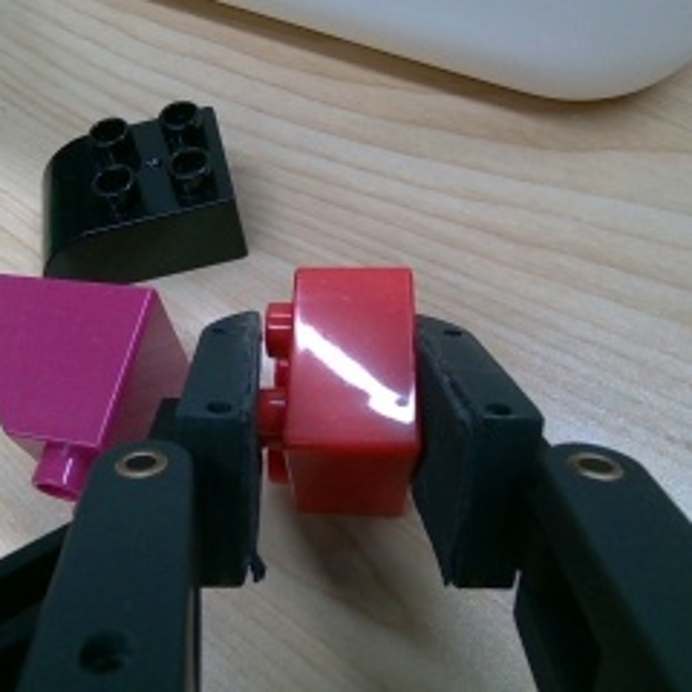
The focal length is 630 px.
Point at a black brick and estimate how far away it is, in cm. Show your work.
Position in the image: (145, 188)
Endpoints: (44, 217), (229, 175)
Apparent span = √((229 - 44)² + (217 - 175)²) = 190 px
True span ≈ 4.3 cm
Depth = focal length × true span / apparent span = 630 × 4.3 / 190 = 14.3 cm
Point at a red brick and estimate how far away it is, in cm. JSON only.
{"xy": [353, 419], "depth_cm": 8.2}
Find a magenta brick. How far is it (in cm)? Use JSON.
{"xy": [73, 358], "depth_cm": 9.8}
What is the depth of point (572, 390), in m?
0.120
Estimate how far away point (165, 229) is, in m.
0.133
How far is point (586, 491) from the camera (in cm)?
6.5
